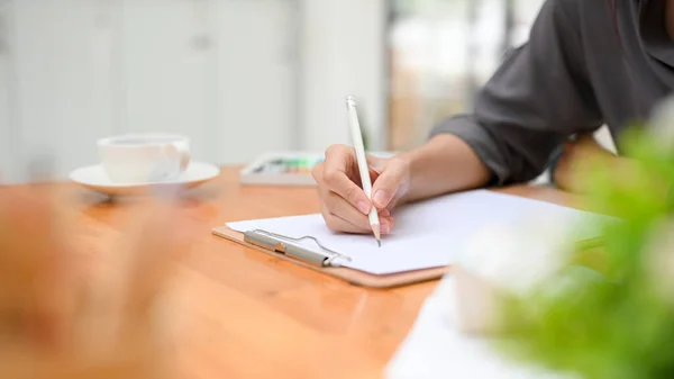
(1) Out of the white saucer and the metal clip on clipboard at 293,249, which one is the farther away? Reply in plain English.
Solution: Farther: the white saucer
(2) depth from camera for the point at 370,228
Reply in plain English.
Solution: The depth is 1.025 metres.
(3) Distance, the metal clip on clipboard at 293,249 to the white saucer at 130,189? Reply in plain English.
Solution: Just about 0.315 metres.
(4) Not the pixel distance, the real one: how far is the white paper at 422,231 from the clipboard at 324,259? Reply in plain English.
Solution: They're about 0.145 metres apart.
